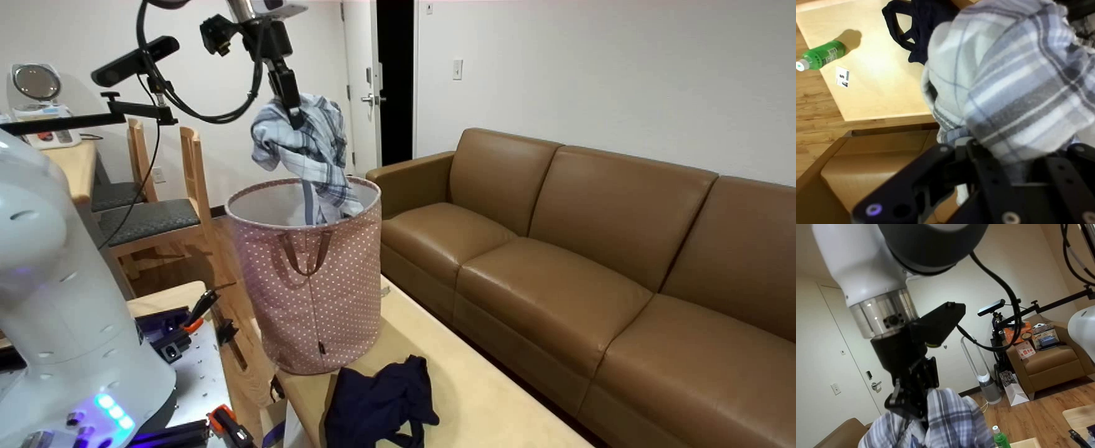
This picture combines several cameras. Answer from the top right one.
Distance from camera to pixel column 848, row 86: does it exceed 200 centimetres? Answer yes or no.
no

Tell me how far into the scene the small printed card at column 842, row 76 sits, measured from the camera. Roughly is fine. Don't use digits.
ninety-six centimetres

I'd like to know the distance between the small printed card at column 842, row 76 and the green bottle at column 825, row 55. Roughly is fine. Don't use digits.
eighteen centimetres

Verify: pixel column 892, row 132 has smaller depth from the camera than pixel column 857, row 35. Answer yes or no.
no

I need the depth offset of pixel column 824, row 89 relative to pixel column 878, row 54, please. Roughly is fine. Don't use digits.
sixty-eight centimetres

I'm checking: the green bottle at column 825, row 55 further than 60 centimetres from the camera? Answer yes or no.
yes

Let me know the depth of pixel column 829, row 93. Roughly is fine. Don't use digits.
one hundred fifty-seven centimetres

quick q: pixel column 840, row 214 under 200 centimetres from the cam? Answer yes or no.
yes

